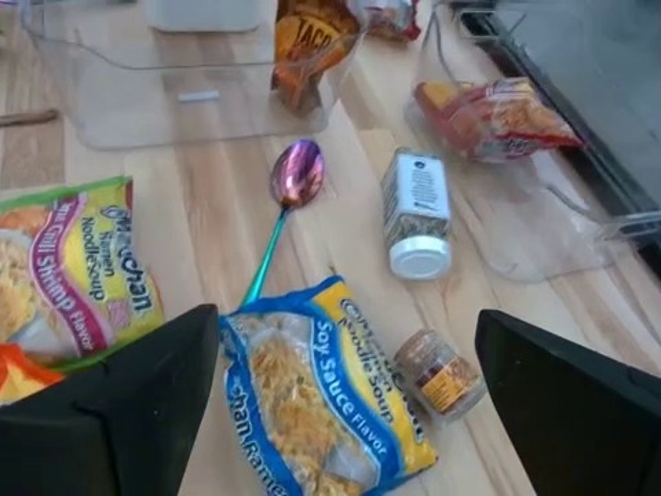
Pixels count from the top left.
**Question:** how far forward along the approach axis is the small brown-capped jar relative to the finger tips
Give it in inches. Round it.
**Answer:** 5

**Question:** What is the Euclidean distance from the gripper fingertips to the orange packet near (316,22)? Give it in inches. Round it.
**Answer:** 13

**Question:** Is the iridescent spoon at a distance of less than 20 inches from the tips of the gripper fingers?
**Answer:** Yes

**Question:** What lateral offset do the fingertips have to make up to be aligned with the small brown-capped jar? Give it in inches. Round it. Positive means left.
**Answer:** -3

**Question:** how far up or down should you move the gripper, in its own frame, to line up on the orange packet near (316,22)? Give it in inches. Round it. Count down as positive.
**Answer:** -4

